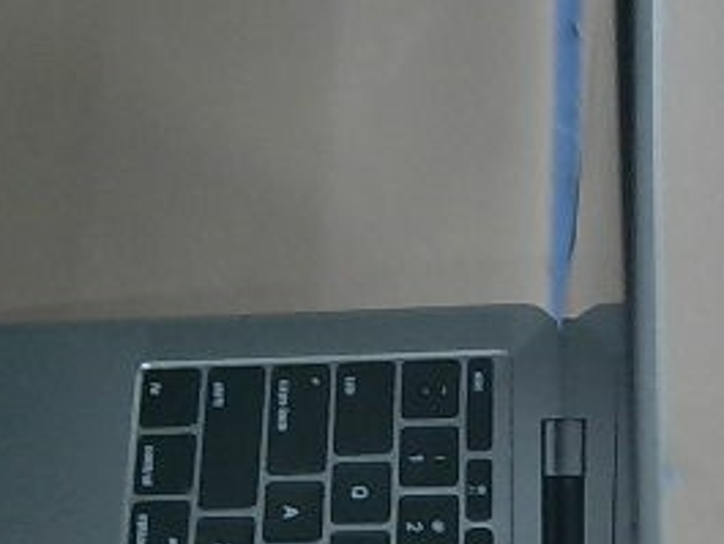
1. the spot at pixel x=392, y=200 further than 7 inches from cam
Yes.
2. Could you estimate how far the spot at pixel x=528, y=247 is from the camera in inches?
17.0 inches.
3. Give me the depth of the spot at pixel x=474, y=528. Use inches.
15.5 inches.
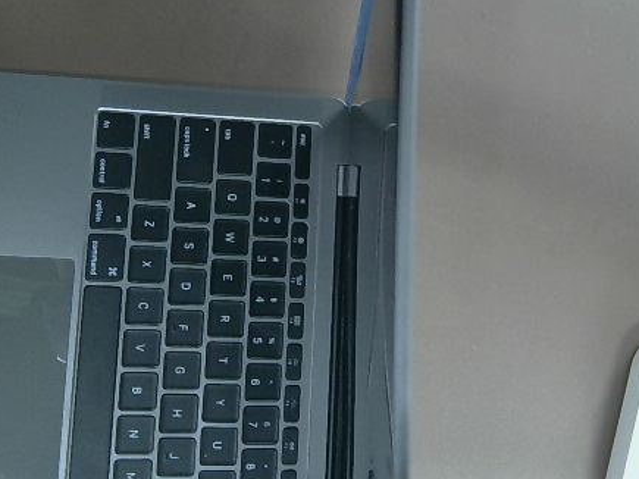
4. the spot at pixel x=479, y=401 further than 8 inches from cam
Yes.
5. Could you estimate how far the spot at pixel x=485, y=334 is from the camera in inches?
14.2 inches.
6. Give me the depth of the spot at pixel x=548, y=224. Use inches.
14.6 inches.
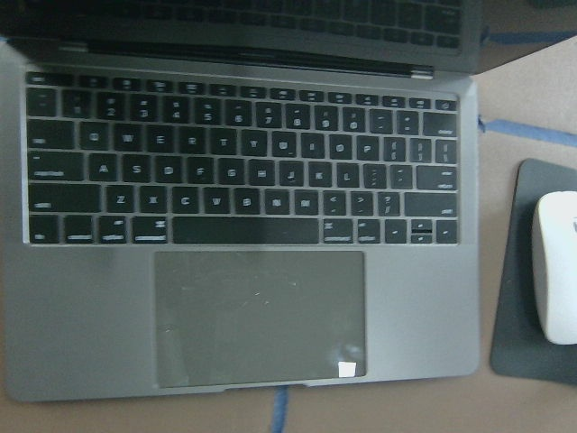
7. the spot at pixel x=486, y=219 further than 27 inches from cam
No.
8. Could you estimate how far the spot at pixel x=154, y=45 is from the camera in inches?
10.1 inches.
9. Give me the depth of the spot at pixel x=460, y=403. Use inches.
12.0 inches.
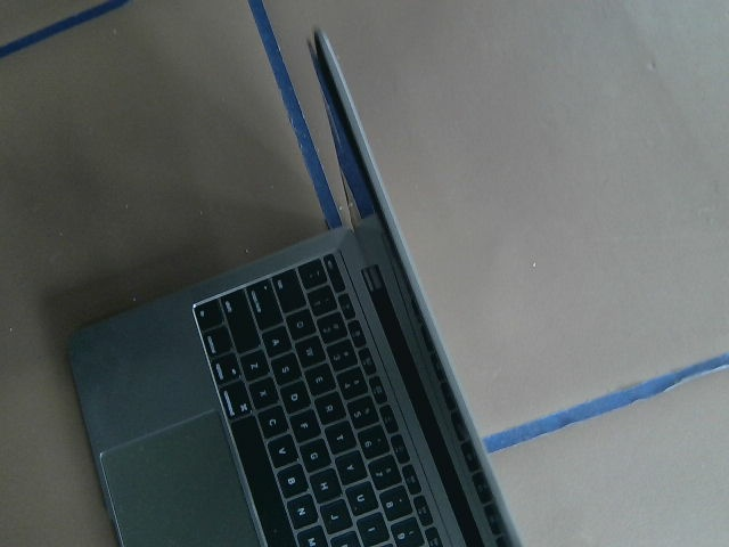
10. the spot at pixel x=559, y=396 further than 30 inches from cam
No.
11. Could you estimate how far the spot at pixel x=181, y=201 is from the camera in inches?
15.1 inches.
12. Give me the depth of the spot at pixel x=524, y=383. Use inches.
13.2 inches.
